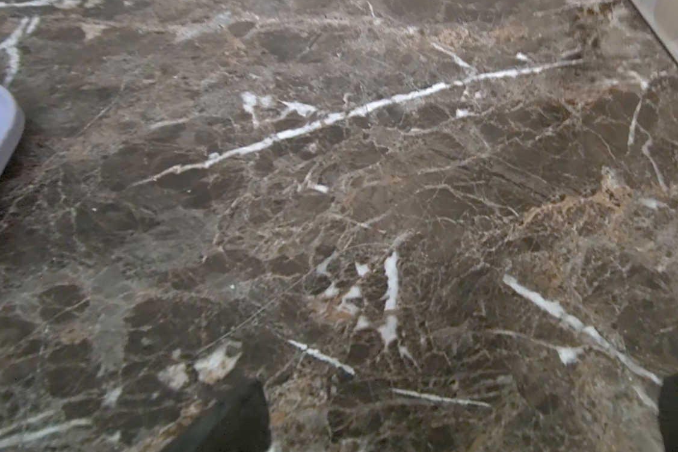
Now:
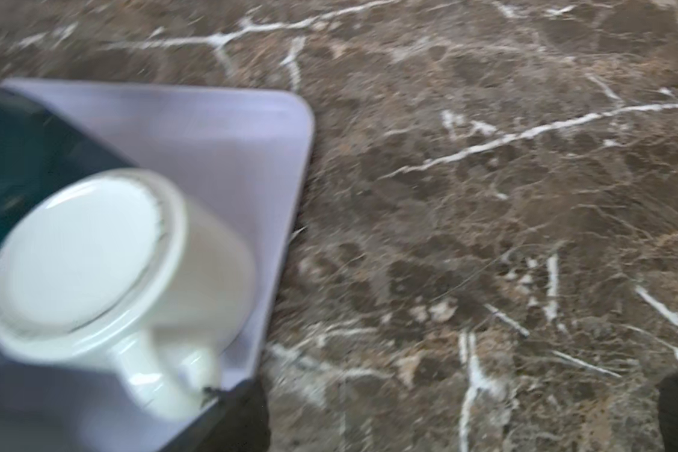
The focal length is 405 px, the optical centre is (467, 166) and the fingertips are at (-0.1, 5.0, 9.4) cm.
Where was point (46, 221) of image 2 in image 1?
out of view
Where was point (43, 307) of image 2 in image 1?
out of view
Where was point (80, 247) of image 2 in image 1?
out of view
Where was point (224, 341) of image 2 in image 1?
out of view
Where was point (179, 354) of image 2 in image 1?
out of view
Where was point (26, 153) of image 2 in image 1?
out of view
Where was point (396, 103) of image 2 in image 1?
[172, 89]
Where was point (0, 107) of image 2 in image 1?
out of view
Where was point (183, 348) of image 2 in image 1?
out of view
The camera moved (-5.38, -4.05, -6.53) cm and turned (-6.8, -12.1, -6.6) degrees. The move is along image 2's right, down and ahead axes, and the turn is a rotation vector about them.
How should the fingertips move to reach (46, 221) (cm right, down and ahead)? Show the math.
Match in image 1: out of view, so can't triangulate
Depth ≈ 18.2 cm
Right of the camera ≈ -19.0 cm
Down from the camera ≈ 2.3 cm
From the fingertips = (right, down, depth) − fingertips = (-19.0, 2.3, 18.2) − (-0.1, 5.0, 9.4) = (-18.9, -2.7, 8.8) cm
Is that point where the fingertips would close? no
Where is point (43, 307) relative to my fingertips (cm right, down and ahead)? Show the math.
Match in image 1: out of view, so can't triangulate
Depth ≈ 16.6 cm
Right of the camera ≈ -17.5 cm
Down from the camera ≈ 5.4 cm
From the fingertips = (right, down, depth) − fingertips = (-17.5, 5.4, 16.6) − (-0.1, 5.0, 9.4) = (-17.4, 0.4, 7.2) cm
Is that point where the fingertips would close? no
